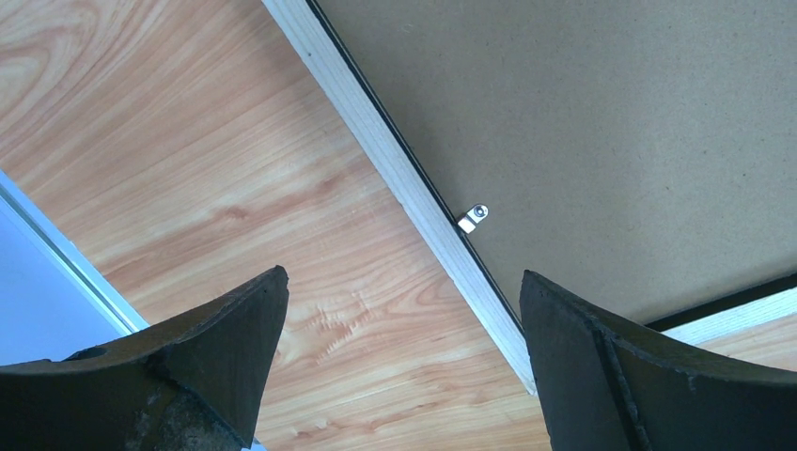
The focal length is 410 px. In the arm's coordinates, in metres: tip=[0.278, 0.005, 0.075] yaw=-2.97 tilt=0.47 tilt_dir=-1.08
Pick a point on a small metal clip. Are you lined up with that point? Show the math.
Small metal clip: pixel (472, 218)
Where the gripper would land: (419, 219)
Error right in the picture ~ 0.025 m
Error up in the picture ~ -0.002 m
Picture right, in the arm's axes = (cos(yaw), sin(yaw)) = (cos(-2.97), sin(-2.97)) = (-0.985, -0.171)
Picture up, in the arm's axes = (-sin(yaw), cos(yaw)) = (0.171, -0.985)
Move = error right * picture right + error up * picture up = 0.025 * (-0.985, -0.171) + (-0.002) * (0.171, -0.985) = (-0.025, -0.002) m
New position = tip + move = (0.278, 0.005) + (-0.025, -0.002) = (0.253, 0.003) m
Distance to move = sqrt((-0.025)**2 + (-0.002)**2) = 0.025 m
Lined up (within 0.02 m)? 0.025 >= 0.02, so no
